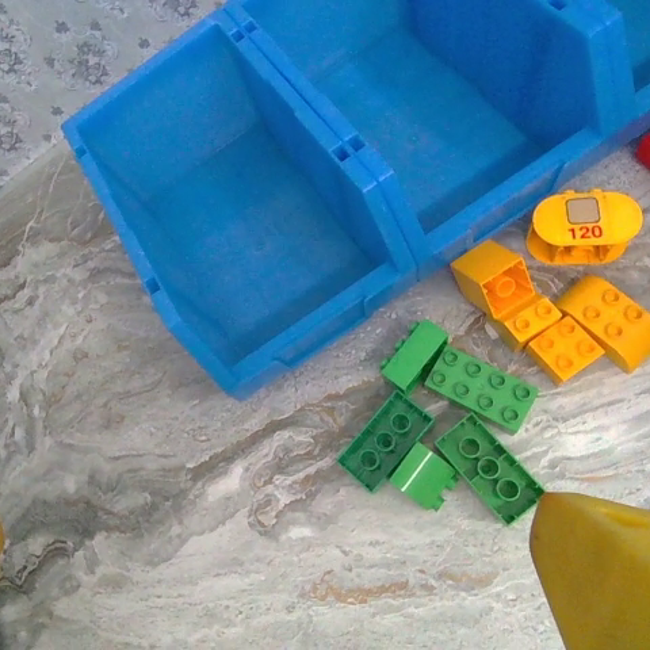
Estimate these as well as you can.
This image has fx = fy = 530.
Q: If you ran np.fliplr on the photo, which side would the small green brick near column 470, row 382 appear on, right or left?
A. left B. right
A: A
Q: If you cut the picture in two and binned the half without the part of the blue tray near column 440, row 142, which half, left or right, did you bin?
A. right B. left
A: B
